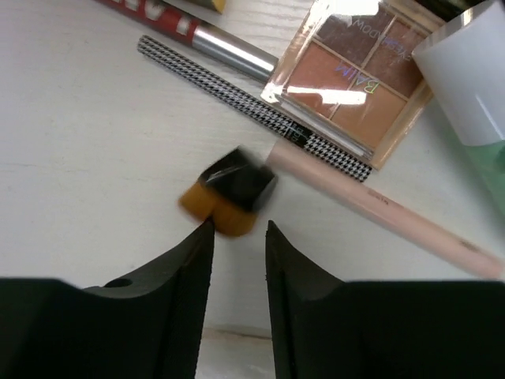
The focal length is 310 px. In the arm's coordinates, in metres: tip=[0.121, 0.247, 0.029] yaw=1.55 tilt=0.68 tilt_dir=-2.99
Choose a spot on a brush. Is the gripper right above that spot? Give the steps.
Brush: pixel (230, 190)
Where the gripper would land: (239, 228)
Gap right in the image ≈ -0.004 m
Gap up in the image ≈ 0.020 m
Image right, in the arm's axes = (cos(yaw), sin(yaw)) = (cos(1.55), sin(1.55)) = (0.021, 1.000)
Image up, in the arm's axes = (-sin(yaw), cos(yaw)) = (-1.000, 0.021)
Move = gap right · image right + gap up · image up = -0.004 · (0.021, 1.000) + 0.020 · (-1.000, 0.021) = (-0.020, -0.004) m
Goal = tip + move = (0.121, 0.247) + (-0.020, -0.004) = (0.101, 0.243) m
Length of the move = √((-0.020)² + (-0.004)²) = 0.02040 m
Lined up (within 0.02 m)? 0.02040 ≥ 0.02, so no
